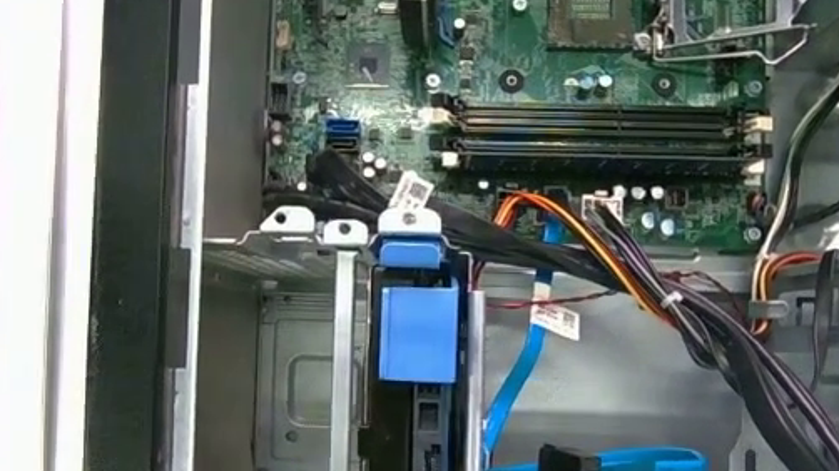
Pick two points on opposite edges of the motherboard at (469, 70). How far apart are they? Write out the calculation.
Real span ≈ 24.6 cm
Opposite edges: (272, 69), (766, 74)
Span in pixels = √((766 − 272)² + (74 − 69)²) = 494 px
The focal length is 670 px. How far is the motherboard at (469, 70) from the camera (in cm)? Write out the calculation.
Distance from the camera = focal length × real span ÷ span in pixels = 670 × 24.6 ÷ 494 = 33.4 cm
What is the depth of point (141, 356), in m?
0.171
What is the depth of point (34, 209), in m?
0.354
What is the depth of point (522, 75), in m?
0.329
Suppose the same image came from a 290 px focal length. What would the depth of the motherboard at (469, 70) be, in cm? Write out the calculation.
Distance from the camera = focal length × real span ÷ span in pixels = 290 × 24.6 ÷ 494 = 14.4 cm
